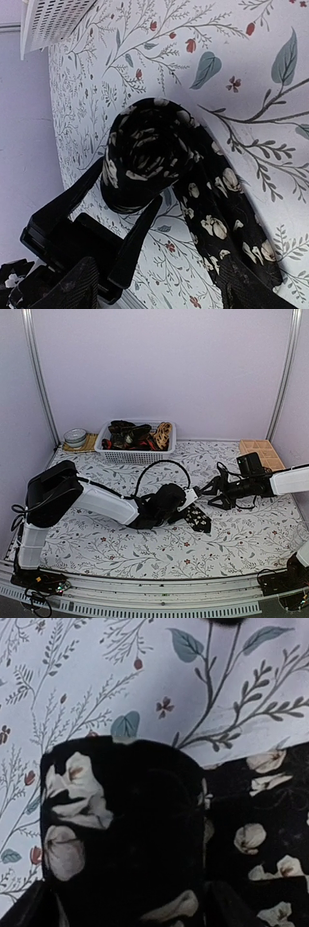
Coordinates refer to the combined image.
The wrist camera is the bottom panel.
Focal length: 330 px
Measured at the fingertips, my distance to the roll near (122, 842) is 3.4 centimetres.
